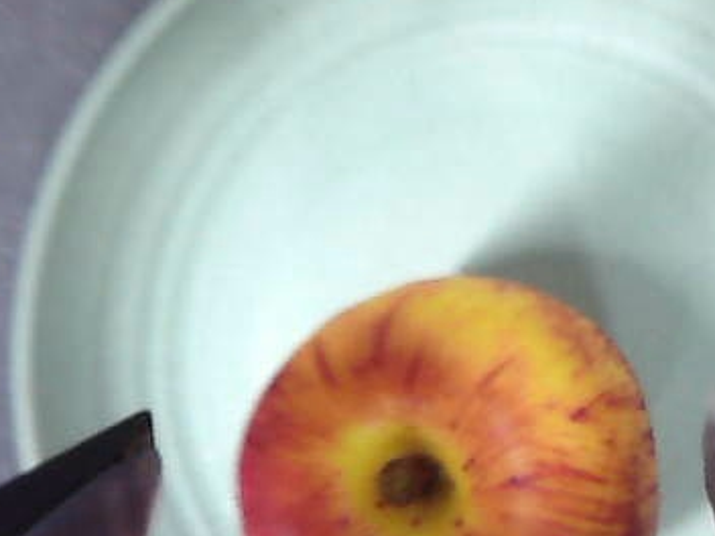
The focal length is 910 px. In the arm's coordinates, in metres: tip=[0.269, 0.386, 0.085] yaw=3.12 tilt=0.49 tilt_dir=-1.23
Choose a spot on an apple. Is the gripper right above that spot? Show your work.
Apple: pixel (447, 476)
Where the gripper would land: (440, 436)
Offset right in the image ≈ 0.001 m
Offset up in the image ≈ -0.007 m
Image right, in the arm's axes = (cos(yaw), sin(yaw)) = (cos(3.12), sin(3.12)) = (-1.000, 0.022)
Image up, in the arm's axes = (-sin(yaw), cos(yaw)) = (-0.022, -1.000)
Move = offset right * image right + offset up * image up = 0.001 * (-1.000, 0.022) + (-0.007) * (-0.022, -1.000) = (-0.001, 0.007) m
New position = tip + move = (0.269, 0.386) + (-0.001, 0.007) = (0.268, 0.393) m
Distance to move = sqrt((-0.001)^2 + 0.007^2) = 0.007 m
Lined up (within 0.02 m)? 0.007 < 0.02, so yes
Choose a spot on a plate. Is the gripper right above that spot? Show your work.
Plate: pixel (573, 76)
Where the gripper would land: (440, 436)
Offset right in the image ≈ 0.017 m
Offset up in the image ≈ 0.070 m
Image right, in the arm's axes = (cos(yaw), sin(yaw)) = (cos(3.12), sin(3.12)) = (-1.000, 0.022)
Image up, in the arm's axes = (-sin(yaw), cos(yaw)) = (-0.022, -1.000)
Move = offset right * image right + offset up * image up = 0.017 * (-1.000, 0.022) + 0.070 * (-0.022, -1.000) = (-0.019, -0.070) m
New position = tip + move = (0.269, 0.386) + (-0.019, -0.070) = (0.250, 0.316) m
Distance to move = sqrt((-0.019)^2 + (-0.070)^2) = 0.073 m
Lined up (within 0.02 m)? 0.073 >= 0.02, so no
